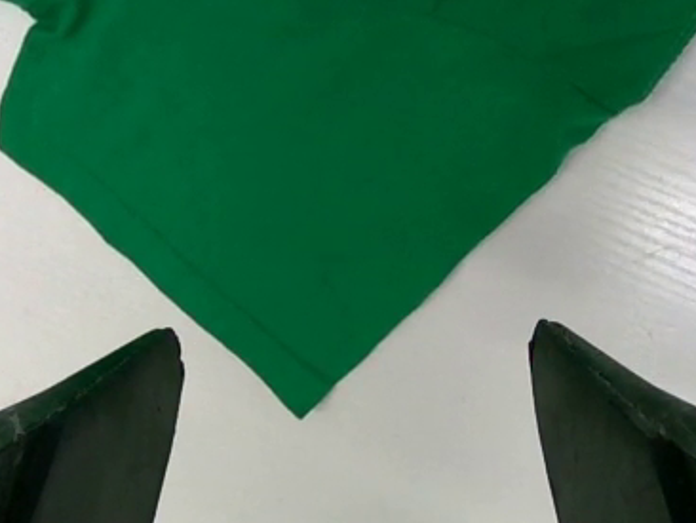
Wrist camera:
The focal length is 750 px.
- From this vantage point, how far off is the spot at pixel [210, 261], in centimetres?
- Its depth is about 30.3cm.
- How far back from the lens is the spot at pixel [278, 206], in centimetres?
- The depth is 28.1cm.
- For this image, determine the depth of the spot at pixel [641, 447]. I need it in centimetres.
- Roughly 8.6cm from the viewpoint.
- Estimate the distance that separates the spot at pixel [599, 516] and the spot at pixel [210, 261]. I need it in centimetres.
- It comes to 22.2cm.
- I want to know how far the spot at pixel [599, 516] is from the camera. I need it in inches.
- About 4.1in from the camera.
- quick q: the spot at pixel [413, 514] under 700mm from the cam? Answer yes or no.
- yes
